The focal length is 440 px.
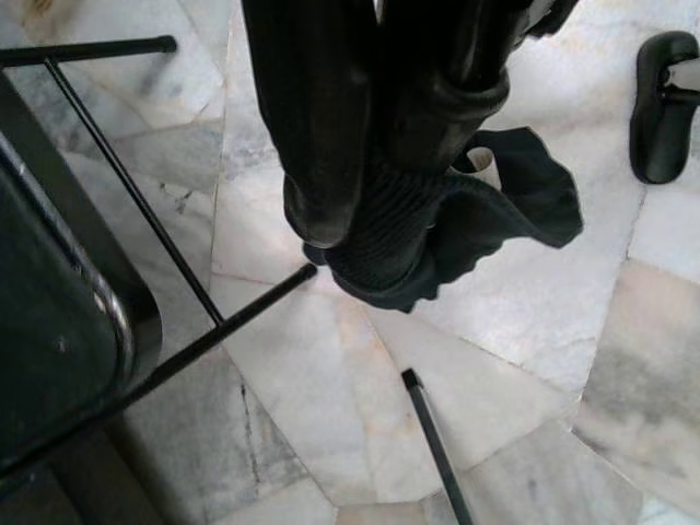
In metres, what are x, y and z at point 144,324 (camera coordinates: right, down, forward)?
(-0.162, 0.044, 0.340)

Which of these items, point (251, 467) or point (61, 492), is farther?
point (251, 467)

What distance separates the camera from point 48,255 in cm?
31.3

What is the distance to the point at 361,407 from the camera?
2.368 feet

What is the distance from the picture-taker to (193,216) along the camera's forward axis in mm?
709

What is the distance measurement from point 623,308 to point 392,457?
16.92 inches

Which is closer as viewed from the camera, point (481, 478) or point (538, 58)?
point (538, 58)

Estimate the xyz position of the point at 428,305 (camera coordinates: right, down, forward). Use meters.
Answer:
(0.119, 0.057, 0.671)

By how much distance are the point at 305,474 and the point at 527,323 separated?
1.501 ft

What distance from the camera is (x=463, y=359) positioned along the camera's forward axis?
677mm

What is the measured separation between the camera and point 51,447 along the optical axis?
0.402 meters

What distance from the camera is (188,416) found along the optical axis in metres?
0.780

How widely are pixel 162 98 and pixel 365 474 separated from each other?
2.301 ft

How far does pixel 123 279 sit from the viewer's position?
0.331 m

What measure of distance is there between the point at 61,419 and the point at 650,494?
2.637 ft

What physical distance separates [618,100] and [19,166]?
2.188 ft

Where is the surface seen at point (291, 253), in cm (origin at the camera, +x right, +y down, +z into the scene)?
(-9.5, -2.5, 69.7)

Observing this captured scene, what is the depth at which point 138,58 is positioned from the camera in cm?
67.4

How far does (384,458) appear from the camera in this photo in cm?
73.1

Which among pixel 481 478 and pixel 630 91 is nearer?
pixel 630 91

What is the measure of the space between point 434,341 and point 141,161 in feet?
1.821
